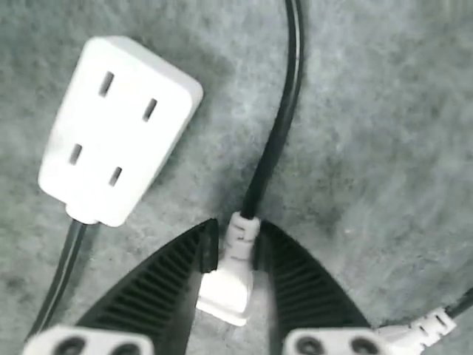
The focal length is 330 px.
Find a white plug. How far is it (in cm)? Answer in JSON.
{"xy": [223, 292], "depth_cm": 12.5}
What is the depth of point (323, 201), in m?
0.125
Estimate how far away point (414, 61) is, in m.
0.106
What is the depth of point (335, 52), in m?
0.106
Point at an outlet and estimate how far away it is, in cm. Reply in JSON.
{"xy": [114, 126], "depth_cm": 10.0}
